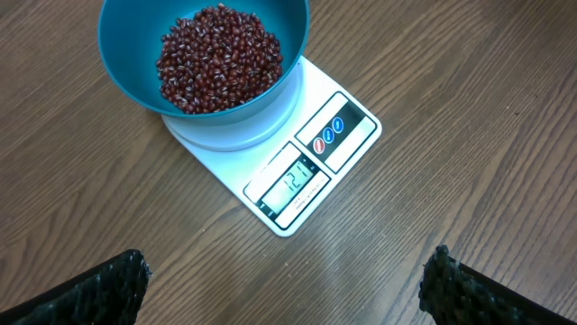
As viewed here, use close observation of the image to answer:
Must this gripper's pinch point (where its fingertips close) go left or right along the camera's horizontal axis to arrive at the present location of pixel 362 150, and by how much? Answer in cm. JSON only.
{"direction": "right", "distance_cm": 7.2}

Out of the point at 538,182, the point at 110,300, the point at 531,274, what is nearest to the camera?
the point at 110,300

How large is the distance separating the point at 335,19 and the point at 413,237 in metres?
0.26

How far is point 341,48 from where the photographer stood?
0.33 metres

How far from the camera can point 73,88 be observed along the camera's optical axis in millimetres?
329

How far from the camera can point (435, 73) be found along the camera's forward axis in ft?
1.06

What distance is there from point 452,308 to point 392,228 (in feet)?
0.69

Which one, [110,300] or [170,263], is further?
[170,263]

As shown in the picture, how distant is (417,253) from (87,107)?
381 millimetres

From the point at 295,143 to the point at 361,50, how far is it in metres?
0.14

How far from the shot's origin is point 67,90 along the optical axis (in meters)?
0.33

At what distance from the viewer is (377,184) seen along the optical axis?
29.5 centimetres

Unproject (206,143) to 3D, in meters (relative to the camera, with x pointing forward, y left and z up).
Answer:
(0.268, 0.076, 0.019)

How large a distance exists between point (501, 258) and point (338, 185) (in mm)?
168

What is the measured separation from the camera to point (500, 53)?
32.8cm

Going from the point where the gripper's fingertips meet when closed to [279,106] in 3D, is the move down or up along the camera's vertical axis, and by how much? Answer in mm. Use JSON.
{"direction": "up", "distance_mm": 86}

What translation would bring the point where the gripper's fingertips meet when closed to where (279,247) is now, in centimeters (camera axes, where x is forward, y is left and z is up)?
(18.7, 1.0, -4.7)

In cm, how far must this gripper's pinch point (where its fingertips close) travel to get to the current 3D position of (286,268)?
19.3

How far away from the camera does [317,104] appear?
0.29 m

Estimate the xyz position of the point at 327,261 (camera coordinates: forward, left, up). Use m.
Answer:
(0.278, -0.036, -0.093)

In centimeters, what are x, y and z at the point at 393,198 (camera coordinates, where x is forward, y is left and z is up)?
(29.1, -10.3, -3.4)

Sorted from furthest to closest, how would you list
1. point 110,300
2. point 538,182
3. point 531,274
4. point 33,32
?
point 33,32, point 538,182, point 531,274, point 110,300

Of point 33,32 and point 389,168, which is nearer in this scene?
point 389,168

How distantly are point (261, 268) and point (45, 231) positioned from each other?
0.725 feet

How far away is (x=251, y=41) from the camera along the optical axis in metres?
0.28

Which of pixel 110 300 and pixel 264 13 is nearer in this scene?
pixel 110 300

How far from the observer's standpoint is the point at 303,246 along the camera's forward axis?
28.2 cm
